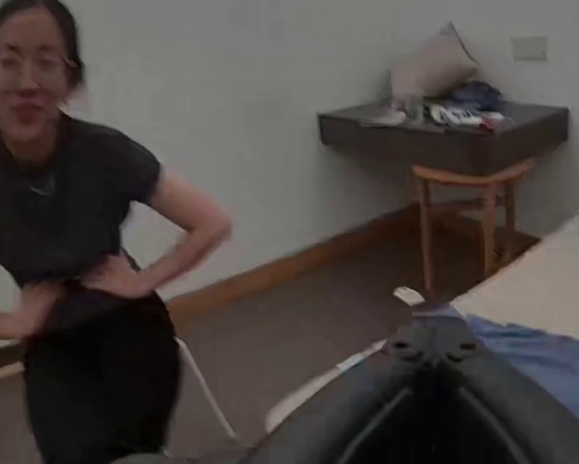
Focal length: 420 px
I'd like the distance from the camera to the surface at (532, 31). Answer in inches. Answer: Roughly 52.5 inches.
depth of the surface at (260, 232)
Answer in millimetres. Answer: It's roughly 1953 millimetres from the lens.
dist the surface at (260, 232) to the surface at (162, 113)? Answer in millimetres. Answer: About 676 millimetres, straight-line.
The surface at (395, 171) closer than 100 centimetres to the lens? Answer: No
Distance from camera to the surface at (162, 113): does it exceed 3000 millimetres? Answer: No
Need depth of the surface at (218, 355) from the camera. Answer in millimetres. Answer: 1638 millimetres from the camera.
